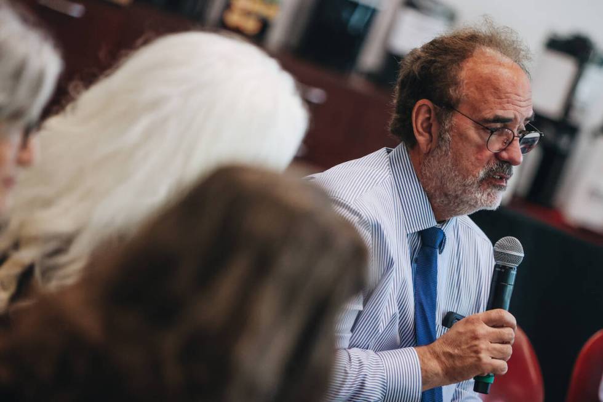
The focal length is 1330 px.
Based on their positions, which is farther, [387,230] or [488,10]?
[488,10]

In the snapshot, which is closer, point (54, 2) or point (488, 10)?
point (54, 2)

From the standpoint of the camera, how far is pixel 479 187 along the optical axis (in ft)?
9.87

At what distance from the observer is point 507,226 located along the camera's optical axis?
5.04m

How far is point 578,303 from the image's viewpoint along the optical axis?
466 cm

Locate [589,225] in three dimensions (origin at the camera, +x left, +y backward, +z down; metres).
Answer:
(-1.35, -6.24, 0.12)

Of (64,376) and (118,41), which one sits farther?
(118,41)

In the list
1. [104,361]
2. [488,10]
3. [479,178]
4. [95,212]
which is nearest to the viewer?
[104,361]

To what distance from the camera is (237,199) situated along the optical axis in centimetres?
108

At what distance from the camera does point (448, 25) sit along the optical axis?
690 centimetres

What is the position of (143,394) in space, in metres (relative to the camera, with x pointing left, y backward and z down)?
(0.12, -1.03, 0.15)

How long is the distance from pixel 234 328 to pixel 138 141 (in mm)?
655

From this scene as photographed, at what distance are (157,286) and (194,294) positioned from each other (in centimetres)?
4

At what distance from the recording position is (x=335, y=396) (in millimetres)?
2537

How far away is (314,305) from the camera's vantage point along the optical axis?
1070 millimetres

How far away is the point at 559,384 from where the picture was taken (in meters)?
4.86

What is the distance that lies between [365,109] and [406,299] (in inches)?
164

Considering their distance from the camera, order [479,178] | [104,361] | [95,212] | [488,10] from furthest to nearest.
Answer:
[488,10] > [479,178] > [95,212] > [104,361]

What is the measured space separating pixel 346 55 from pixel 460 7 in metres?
1.05

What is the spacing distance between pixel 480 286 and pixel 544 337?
179cm

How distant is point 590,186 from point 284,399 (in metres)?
5.42

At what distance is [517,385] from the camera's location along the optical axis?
326 cm

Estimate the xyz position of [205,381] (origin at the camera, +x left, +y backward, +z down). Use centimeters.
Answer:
(7, -102, 14)
